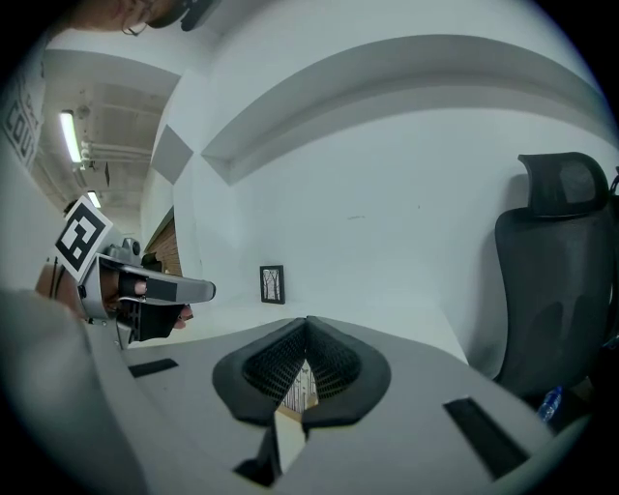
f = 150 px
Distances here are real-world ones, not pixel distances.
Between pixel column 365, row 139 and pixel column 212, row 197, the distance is 26 inches.
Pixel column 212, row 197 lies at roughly 23 inches from the camera.
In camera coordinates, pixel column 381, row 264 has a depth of 15 inches.
